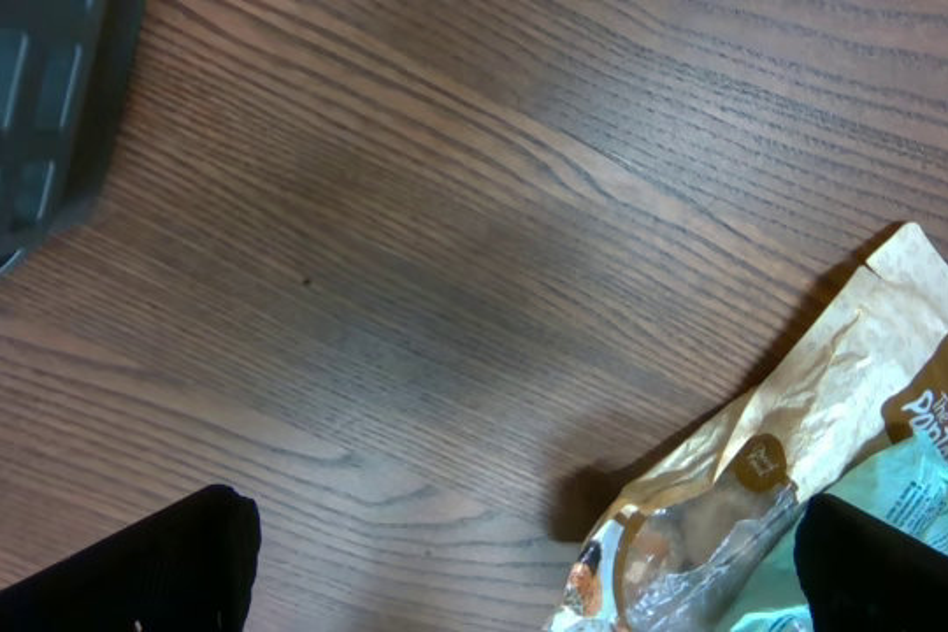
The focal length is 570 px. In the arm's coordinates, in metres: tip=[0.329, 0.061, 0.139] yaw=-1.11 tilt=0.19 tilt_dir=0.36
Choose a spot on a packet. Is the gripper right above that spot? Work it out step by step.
Packet: pixel (899, 369)
Spot straight below the gripper: (511, 306)
Error right in the image ≈ 0.153 m
Error up in the image ≈ -0.019 m
Image right, in the arm's axes = (cos(yaw), sin(yaw)) = (cos(-1.11), sin(-1.11)) = (0.445, -0.896)
Image up, in the arm's axes = (-sin(yaw), cos(yaw)) = (0.896, 0.445)
Move = error right * image right + error up * image up = 0.153 * (0.445, -0.896) + (-0.019) * (0.896, 0.445) = (0.051, -0.146) m
Goal = tip + move = (0.329, 0.061) + (0.051, -0.146) = (0.380, -0.085) m
Distance to move = sqrt(0.051^2 + (-0.146)^2) = 0.155 m
Lined up (within 0.02 m)? 0.155 >= 0.02, so no
